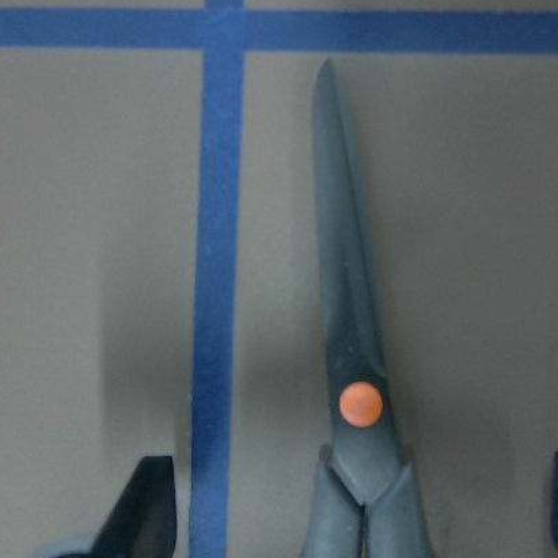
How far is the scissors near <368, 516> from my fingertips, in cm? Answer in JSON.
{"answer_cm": 1.4}
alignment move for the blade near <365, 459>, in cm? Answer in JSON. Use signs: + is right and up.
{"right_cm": 0.1, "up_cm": 0.8}
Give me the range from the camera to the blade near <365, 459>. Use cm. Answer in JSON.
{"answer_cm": 14.8}
